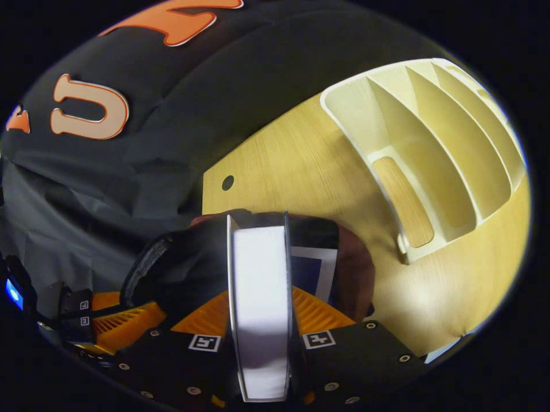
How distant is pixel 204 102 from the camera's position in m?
0.360

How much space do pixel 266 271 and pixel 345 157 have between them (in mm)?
329

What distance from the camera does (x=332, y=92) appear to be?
180 mm

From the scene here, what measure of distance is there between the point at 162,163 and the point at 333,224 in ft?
1.920

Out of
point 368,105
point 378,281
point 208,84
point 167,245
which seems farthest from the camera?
point 208,84

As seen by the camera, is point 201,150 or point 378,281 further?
point 201,150

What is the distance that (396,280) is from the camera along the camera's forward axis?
230mm

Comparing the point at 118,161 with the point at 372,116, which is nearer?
the point at 372,116

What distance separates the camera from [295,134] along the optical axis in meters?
0.457

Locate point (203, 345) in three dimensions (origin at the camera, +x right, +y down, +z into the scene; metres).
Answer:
(-0.029, 0.071, 0.055)

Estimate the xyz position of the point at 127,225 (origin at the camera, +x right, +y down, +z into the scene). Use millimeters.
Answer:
(-506, 73, 489)

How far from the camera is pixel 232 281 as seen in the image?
10.5 centimetres

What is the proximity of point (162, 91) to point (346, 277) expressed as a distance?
54.3cm

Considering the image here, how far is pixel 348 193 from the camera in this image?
0.327m

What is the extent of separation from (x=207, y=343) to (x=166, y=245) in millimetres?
102

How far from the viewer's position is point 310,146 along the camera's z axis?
41.6 cm

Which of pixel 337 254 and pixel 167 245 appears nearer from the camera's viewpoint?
pixel 167 245

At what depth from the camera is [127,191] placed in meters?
0.509

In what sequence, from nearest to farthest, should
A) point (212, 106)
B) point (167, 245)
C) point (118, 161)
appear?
point (167, 245)
point (212, 106)
point (118, 161)

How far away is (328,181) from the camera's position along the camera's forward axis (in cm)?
36.0

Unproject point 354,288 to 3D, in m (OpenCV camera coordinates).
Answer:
(0.120, 0.134, 0.228)

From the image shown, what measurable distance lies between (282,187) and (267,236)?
32.1cm

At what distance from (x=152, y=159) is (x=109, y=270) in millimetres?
477
